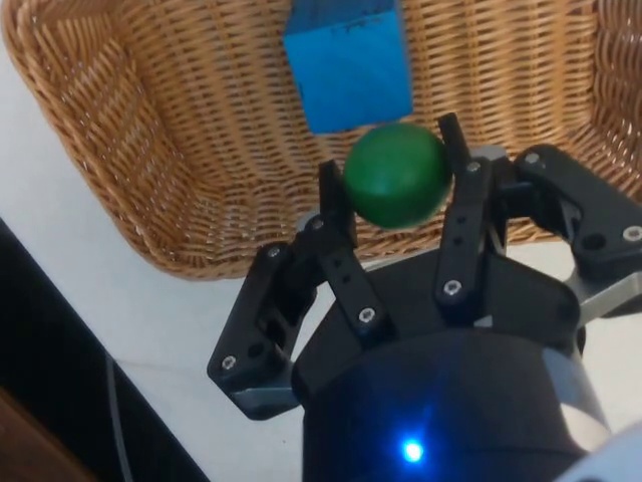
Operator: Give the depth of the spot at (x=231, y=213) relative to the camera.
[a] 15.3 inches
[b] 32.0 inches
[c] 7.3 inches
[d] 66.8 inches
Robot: [a] 15.3 inches
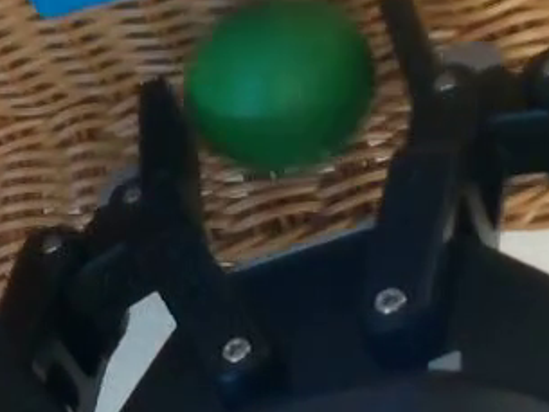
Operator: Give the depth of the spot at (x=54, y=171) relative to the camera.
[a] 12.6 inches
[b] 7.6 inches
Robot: [a] 12.6 inches
